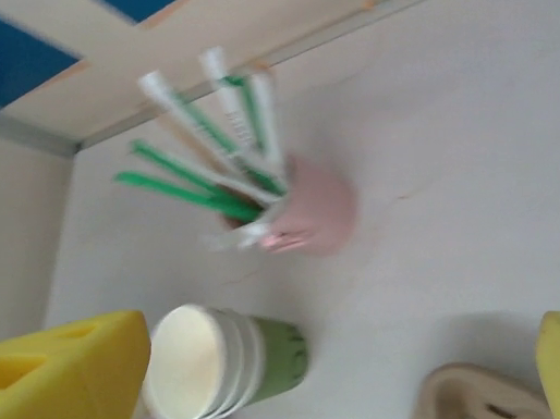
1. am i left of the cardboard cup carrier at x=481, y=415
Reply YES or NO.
YES.
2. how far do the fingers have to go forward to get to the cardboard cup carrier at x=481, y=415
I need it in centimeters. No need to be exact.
Looks like 14 cm.
